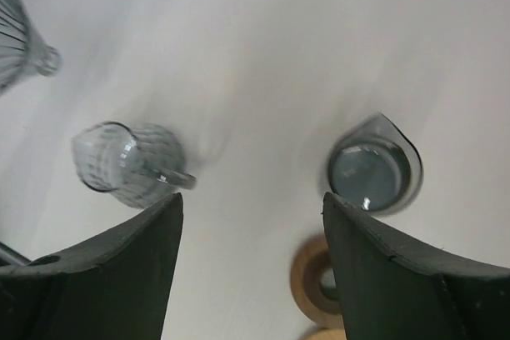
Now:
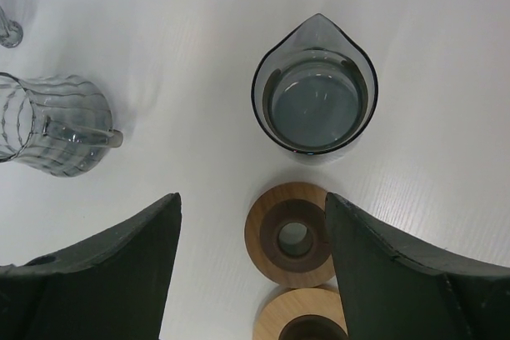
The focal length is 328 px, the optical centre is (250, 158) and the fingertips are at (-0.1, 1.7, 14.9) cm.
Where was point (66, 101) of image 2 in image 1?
[155, 147]
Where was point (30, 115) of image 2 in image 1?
[134, 158]
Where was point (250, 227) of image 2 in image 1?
[295, 270]
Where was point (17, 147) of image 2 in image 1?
[113, 181]
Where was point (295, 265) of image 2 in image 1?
[331, 306]
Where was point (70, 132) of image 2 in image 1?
[159, 174]
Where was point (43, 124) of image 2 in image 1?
[141, 166]
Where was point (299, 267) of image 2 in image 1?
[335, 308]
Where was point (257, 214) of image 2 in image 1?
[302, 258]
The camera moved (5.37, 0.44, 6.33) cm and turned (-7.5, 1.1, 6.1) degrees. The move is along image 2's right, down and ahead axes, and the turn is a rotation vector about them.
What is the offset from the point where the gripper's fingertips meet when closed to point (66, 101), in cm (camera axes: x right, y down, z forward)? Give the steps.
In image 1: (155, 147)
Lens distortion: small
Corrected for the turn = (155, 147) rotated by (7.5, -1.1, -6.1) degrees = (144, 114)
Parallax in x = 144 - 66 = 78 px
Pixels from centre = 144 - 250 = -106 px
Depth = (focal length * move right - pixels from centre * move ahead) / parallax = (328 * 5.37 - (-106) * 6.33) / 78 = (1761.36 - (-670.98)) / 78 = 2432.34 / 78 = 31.2 cm
Right of the camera = (x - centre x) * depth / focal length = (66 - 250) * 31.2 / 328 = -17.5 cm
Down from the camera = (y - centre y) * depth / focal length = (101 - 158) * 31.2 / 328 = -5.4 cm
Offset = (right, down, depth) - fingertips = (-17.5, -5.4, 31.2) - (-0.1, 1.7, 14.9) = (-17.4, -7.1, 16.3) cm
Between the fingers? no
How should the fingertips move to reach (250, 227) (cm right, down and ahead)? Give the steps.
In image 1: (295, 270)
Lens distortion: small
Corrected for the turn = (295, 270) rotated by (7.5, -1.1, -6.1) degrees = (296, 219)
Parallax in x = 296 - 250 = 46 px
Pixels from centre = 296 - 250 = 46 px
Depth = (focal length * move right - pixels from centre * move ahead) / parallax = (328 * 5.37 - 46 * 6.33) / 46 = (1761.36 - 291.18) / 46 = 1470.18 / 46 = 32.0 cm
Right of the camera = (x - centre x) * depth / focal length = (250 - 250) * 32.0 / 328 = 0.0 cm
Down from the camera = (y - centre y) * depth / focal length = (227 - 158) * 32.0 / 328 = 6.7 cm
Offset = (right, down, depth) - fingertips = (0.0, 6.7, 32.0) - (-0.1, 1.7, 14.9) = (0.1, 5.0, 17.1) cm
Between the fingers? no
